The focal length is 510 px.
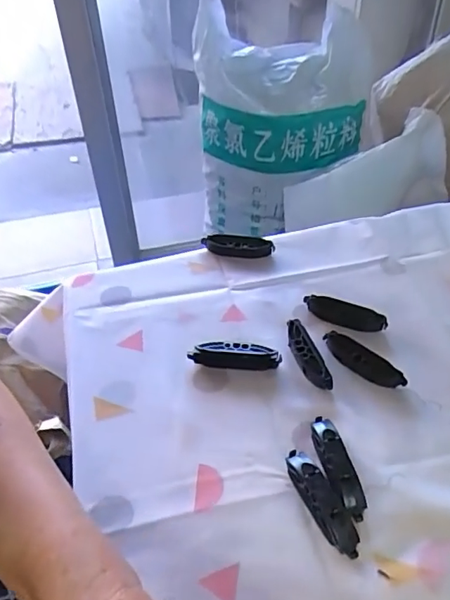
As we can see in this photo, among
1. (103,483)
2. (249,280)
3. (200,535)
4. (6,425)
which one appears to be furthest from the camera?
(249,280)

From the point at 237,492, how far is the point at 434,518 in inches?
5.55

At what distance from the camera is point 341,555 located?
0.34 metres

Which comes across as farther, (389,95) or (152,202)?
(152,202)

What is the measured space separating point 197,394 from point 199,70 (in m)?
0.83

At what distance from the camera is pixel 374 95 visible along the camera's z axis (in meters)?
1.04

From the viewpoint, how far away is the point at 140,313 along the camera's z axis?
51.1 cm

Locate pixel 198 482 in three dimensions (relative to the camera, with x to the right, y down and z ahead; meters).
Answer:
(-0.020, 0.136, 0.378)

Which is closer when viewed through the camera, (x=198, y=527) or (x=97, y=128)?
(x=198, y=527)

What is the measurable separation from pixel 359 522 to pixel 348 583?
0.136 feet

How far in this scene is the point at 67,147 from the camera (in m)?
1.97

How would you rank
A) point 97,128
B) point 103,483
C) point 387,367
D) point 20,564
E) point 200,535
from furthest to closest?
1. point 97,128
2. point 387,367
3. point 103,483
4. point 200,535
5. point 20,564

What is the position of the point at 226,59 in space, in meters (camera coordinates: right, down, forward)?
(0.002, -0.482, 1.030)

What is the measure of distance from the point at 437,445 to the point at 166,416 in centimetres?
22.0

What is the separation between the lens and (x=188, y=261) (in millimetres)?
567

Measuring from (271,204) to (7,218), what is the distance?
39.99 inches

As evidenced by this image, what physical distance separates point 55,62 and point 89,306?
2121 mm

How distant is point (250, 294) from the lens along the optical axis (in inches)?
20.77

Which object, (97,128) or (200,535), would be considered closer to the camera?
(200,535)

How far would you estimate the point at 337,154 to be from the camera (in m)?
0.98

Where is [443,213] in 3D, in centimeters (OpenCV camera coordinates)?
(26.3, -10.4, 60.8)

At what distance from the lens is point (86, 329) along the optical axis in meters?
0.50

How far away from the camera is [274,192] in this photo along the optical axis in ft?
3.37
